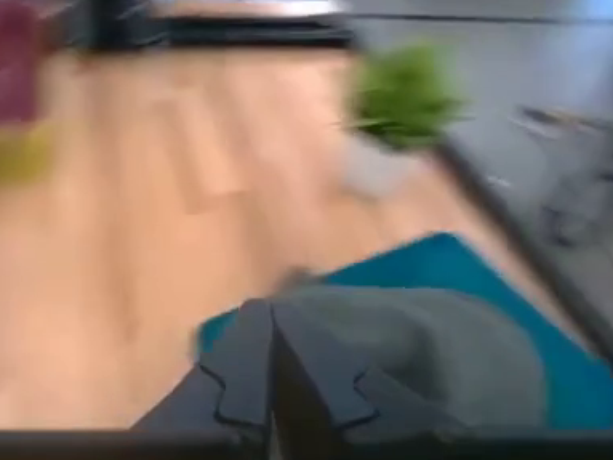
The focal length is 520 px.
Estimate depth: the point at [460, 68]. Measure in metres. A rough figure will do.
Close to 2.93 m.

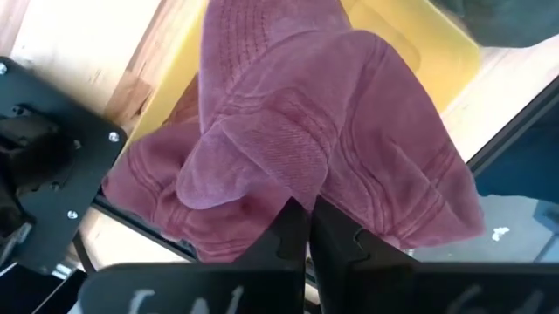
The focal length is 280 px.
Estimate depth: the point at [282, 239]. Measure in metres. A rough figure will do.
Close to 0.07 m.

